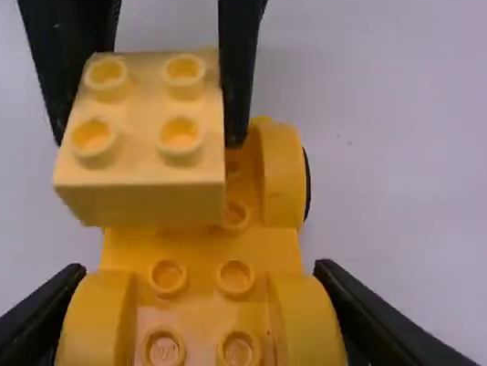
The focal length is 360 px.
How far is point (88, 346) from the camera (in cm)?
6.8
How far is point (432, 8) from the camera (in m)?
0.19
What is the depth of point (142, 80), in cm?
8.1
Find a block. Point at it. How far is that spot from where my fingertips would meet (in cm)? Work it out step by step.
Where the fingertips would meet: pixel (202, 282), depth ≈ 9.5 cm
Block: pixel (140, 160), depth ≈ 7.0 cm
Ahead = object depth − fingertip depth = 7.0 − 9.5 = -2.5 cm
Right of the fingertips ≈ -1.2 cm
Down from the fingertips ≈ -3.3 cm
Straight-line distance = √(ahead² + right² + down²) = √((-2.5)² + (-1.2)² + (-3.3)²) = 4.3 cm
